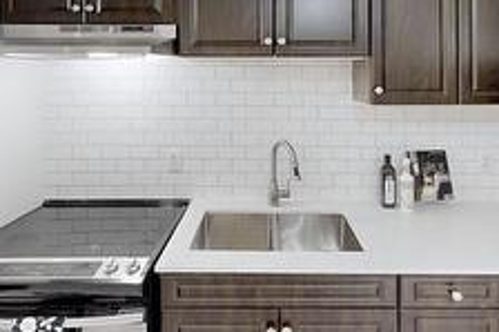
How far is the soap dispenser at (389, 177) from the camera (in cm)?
305.5
